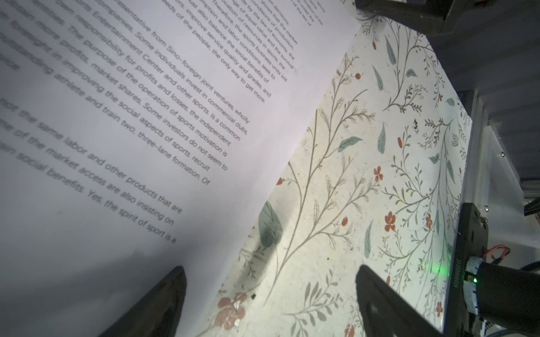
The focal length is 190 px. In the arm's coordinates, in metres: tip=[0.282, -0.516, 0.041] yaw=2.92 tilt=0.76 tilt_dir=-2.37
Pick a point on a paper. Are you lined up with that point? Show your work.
Paper: pixel (160, 100)
Spot straight below the gripper: (249, 263)
Offset right in the image ≈ -0.054 m
Offset up in the image ≈ 0.085 m
Image right, in the arm's axes = (cos(yaw), sin(yaw)) = (cos(2.92), sin(2.92)) = (-0.976, 0.220)
Image up, in the arm's axes = (-sin(yaw), cos(yaw)) = (-0.220, -0.976)
Move = offset right × image right + offset up × image up = -0.054 × (-0.976, 0.220) + 0.085 × (-0.220, -0.976) = (0.034, -0.095) m
Goal = tip + move = (0.282, -0.516) + (0.034, -0.095) = (0.316, -0.611) m
Distance to move = √(0.034² + (-0.095)²) = 0.101 m
Lined up (within 0.02 m)? 0.101 ≥ 0.02, so no
